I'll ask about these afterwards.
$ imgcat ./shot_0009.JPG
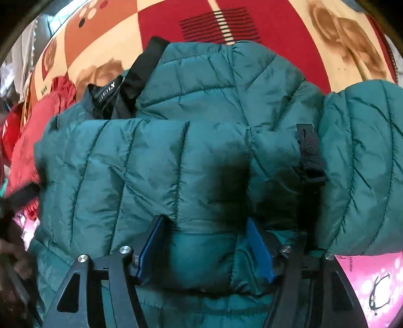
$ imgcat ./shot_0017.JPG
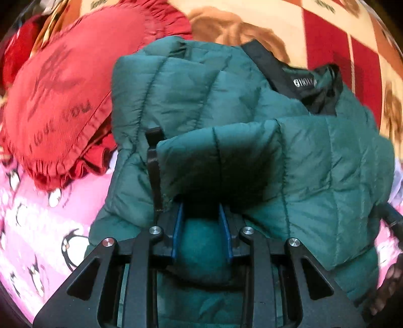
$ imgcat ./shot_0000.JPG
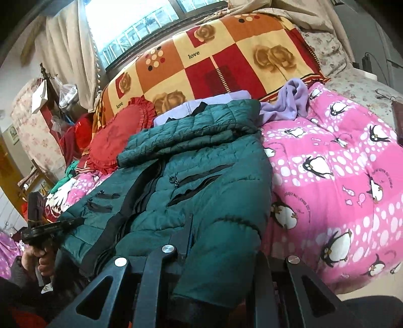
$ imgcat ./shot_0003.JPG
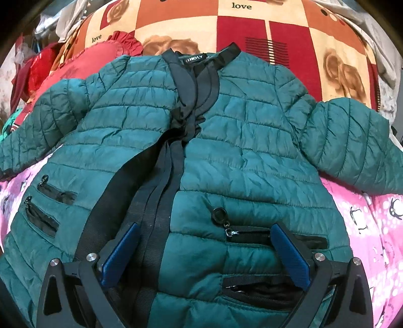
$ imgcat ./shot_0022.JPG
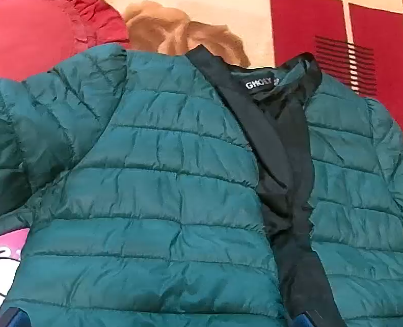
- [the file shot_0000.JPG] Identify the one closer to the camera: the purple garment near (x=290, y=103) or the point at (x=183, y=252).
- the point at (x=183, y=252)
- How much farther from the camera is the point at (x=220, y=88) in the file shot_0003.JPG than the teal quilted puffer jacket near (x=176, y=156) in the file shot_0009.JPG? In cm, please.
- 13.0 cm
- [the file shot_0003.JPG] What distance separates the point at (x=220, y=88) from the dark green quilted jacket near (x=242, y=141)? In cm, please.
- 11.4 cm
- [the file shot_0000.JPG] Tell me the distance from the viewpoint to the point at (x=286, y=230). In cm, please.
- 16.9 cm
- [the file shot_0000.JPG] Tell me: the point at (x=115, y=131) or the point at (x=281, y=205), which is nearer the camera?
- the point at (x=281, y=205)
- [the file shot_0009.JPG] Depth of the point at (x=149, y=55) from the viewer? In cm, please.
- 14.1 cm
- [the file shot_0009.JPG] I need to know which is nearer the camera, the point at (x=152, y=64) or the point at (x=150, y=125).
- the point at (x=150, y=125)
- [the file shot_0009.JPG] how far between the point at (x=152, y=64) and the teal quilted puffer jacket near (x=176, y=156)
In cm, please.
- 13.2 cm
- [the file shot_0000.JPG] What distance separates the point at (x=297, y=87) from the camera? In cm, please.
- 35.2 cm
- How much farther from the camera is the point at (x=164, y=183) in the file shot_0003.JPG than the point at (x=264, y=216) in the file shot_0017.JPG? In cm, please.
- 3.6 cm
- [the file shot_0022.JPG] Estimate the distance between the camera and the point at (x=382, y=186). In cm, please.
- 35.3 cm
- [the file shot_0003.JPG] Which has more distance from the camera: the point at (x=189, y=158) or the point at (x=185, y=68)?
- the point at (x=185, y=68)
